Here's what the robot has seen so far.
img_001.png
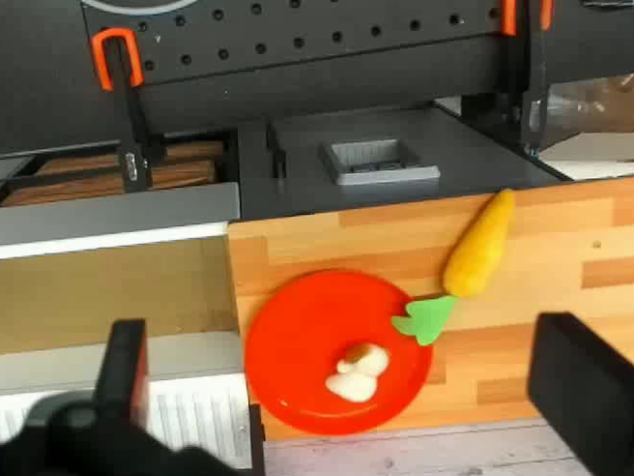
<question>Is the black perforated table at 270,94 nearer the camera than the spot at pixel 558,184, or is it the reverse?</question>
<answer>black perforated table at 270,94</answer>
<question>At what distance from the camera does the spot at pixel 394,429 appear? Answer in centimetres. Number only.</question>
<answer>76.3</answer>
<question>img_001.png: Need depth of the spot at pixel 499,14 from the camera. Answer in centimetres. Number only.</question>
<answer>51.0</answer>
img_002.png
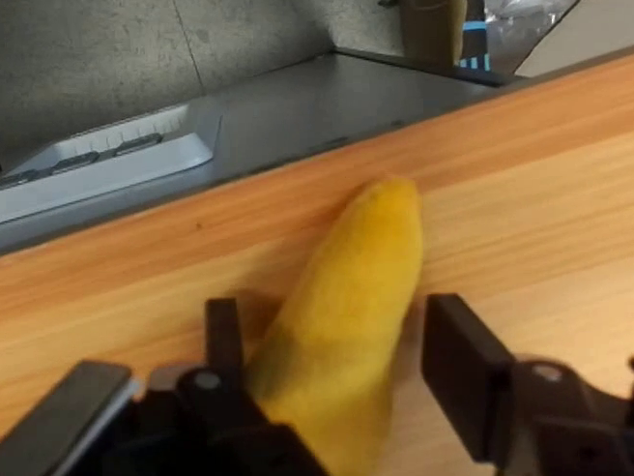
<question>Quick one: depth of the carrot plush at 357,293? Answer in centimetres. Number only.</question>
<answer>15.4</answer>
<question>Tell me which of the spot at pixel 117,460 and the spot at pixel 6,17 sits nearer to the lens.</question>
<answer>spot at pixel 117,460</answer>
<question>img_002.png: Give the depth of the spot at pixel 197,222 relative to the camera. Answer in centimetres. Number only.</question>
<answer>16.9</answer>
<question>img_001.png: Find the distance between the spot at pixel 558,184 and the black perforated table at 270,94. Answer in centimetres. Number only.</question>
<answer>32.4</answer>
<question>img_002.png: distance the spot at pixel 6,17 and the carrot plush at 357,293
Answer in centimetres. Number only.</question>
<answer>68.2</answer>
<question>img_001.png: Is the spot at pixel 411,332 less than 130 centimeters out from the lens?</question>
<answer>Yep</answer>
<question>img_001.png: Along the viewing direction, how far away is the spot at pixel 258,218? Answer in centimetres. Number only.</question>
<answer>69.3</answer>
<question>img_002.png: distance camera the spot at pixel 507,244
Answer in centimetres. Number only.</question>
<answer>17.7</answer>
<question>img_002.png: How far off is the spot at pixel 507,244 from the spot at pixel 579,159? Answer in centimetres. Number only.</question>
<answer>2.5</answer>
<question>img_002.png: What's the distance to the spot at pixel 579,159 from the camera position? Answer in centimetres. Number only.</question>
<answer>17.3</answer>
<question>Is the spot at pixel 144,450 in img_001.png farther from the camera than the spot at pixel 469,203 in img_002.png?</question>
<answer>Nope</answer>
